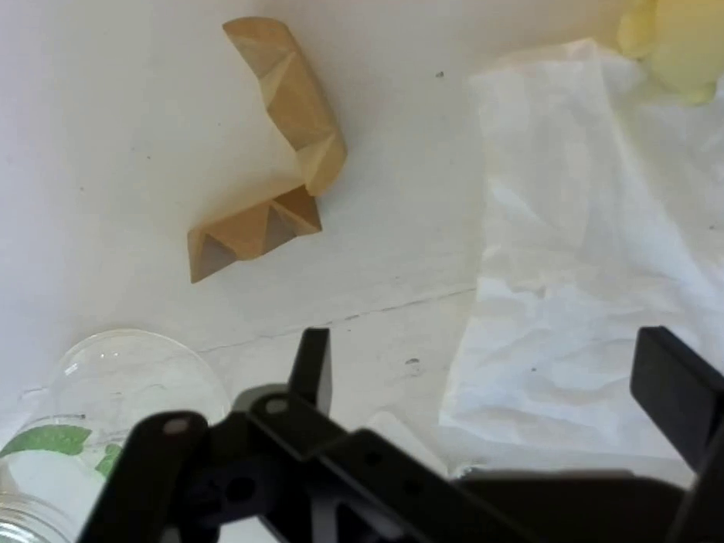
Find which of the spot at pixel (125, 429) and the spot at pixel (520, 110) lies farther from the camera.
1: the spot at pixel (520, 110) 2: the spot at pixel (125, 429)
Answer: 2: the spot at pixel (125, 429)
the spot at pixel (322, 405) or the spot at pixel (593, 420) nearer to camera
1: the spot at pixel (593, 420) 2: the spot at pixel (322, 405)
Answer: 2: the spot at pixel (322, 405)
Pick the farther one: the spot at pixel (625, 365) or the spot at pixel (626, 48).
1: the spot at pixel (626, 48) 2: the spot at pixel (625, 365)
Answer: 2: the spot at pixel (625, 365)
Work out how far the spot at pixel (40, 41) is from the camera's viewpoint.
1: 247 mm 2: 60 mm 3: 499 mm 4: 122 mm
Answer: 1: 247 mm
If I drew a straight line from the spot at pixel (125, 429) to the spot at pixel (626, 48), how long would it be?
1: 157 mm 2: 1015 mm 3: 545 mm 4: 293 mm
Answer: 4: 293 mm
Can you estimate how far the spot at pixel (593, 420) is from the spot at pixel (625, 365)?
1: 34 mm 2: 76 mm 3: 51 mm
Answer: 1: 34 mm
